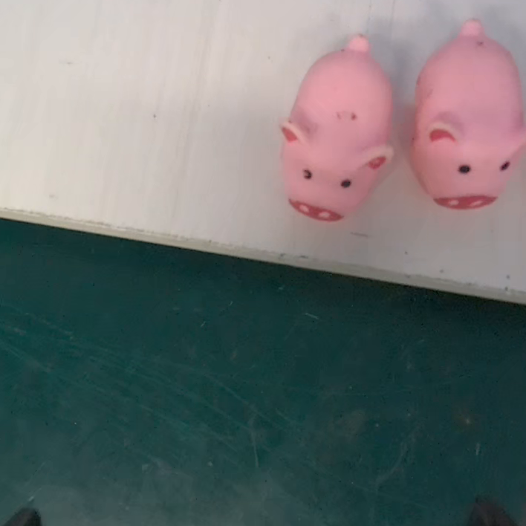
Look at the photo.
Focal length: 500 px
the pink pig near (338, 126) distance from viewpoint	6in
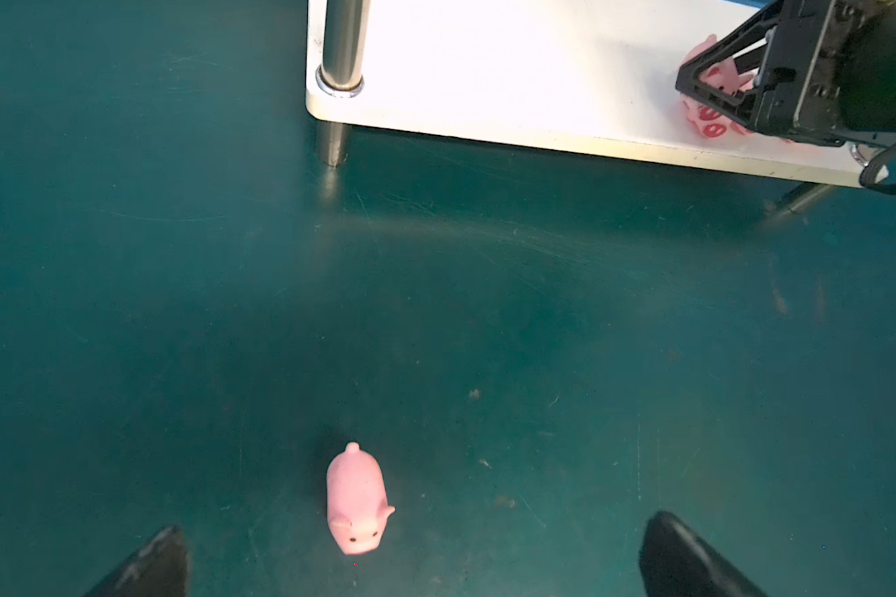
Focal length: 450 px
the pink pig near (361, 509) distance from viewpoint	9in
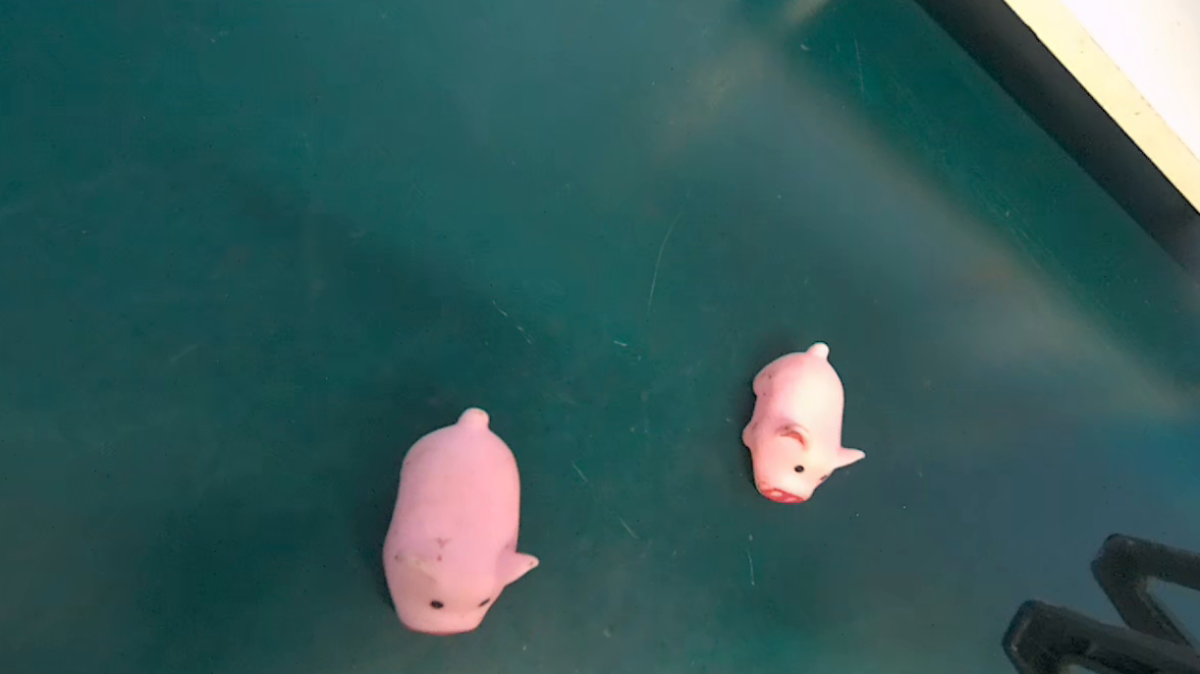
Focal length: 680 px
the pink pig near (452, 561) distance from viewpoint	6in
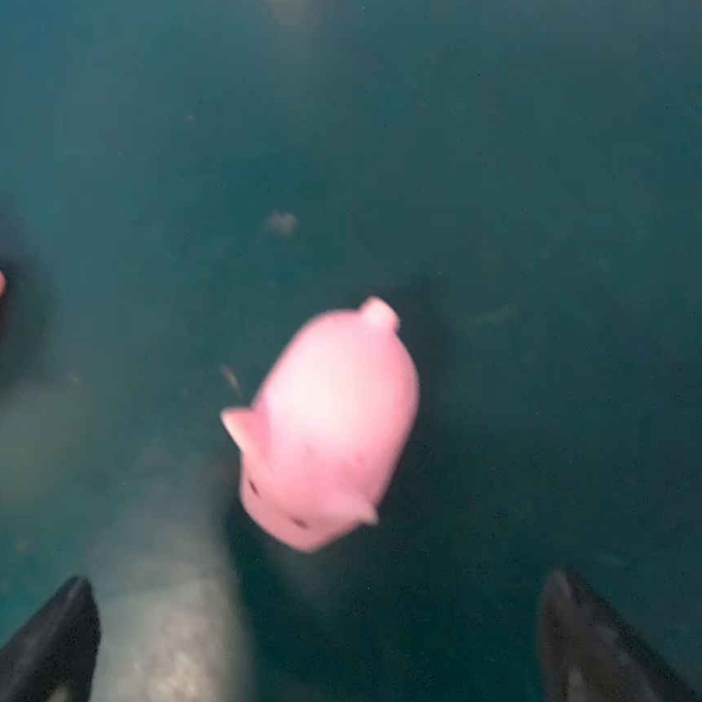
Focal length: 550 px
the pink pig near (319, 433) distance from viewpoint	4in
